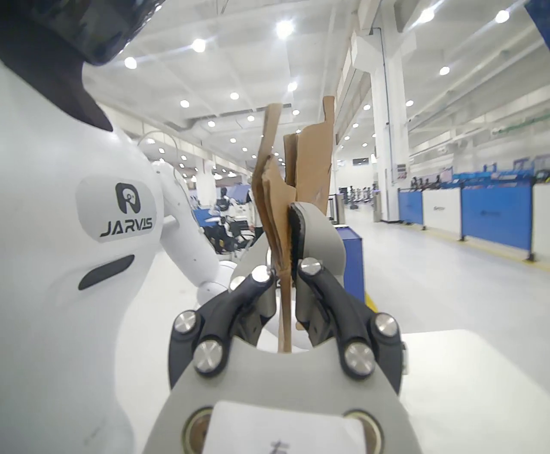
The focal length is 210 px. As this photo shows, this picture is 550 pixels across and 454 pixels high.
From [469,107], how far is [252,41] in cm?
503.4

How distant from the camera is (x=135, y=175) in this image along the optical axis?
224 mm

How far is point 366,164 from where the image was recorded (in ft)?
20.299

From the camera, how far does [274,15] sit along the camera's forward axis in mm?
3193

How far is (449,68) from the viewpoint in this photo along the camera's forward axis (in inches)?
170.17

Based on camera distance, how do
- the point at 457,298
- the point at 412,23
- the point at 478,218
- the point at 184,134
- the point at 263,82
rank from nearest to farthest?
the point at 457,298 < the point at 412,23 < the point at 478,218 < the point at 263,82 < the point at 184,134

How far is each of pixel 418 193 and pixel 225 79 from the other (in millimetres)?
5304

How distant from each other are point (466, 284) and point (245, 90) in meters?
5.429

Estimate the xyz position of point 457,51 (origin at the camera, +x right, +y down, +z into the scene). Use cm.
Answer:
(342.0, -327.6, 389.3)

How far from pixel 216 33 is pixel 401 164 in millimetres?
4454

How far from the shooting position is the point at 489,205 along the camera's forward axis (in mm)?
3435

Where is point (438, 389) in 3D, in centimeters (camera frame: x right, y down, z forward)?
(38.9, 44.9, 49.2)

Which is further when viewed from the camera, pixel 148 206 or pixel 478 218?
pixel 478 218

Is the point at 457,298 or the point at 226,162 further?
the point at 226,162

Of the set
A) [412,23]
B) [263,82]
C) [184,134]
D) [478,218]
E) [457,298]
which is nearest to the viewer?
[457,298]

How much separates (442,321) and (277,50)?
15.965ft

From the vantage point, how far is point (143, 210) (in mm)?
231

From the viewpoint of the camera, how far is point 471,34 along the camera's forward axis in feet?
11.403

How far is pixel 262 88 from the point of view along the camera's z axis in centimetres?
480.9

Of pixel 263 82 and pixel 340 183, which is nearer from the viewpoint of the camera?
pixel 263 82

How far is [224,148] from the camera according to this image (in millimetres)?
6334

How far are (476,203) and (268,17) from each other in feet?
15.925

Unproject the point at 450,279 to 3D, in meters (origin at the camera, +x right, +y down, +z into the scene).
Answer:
(2.021, 0.792, 2.491)
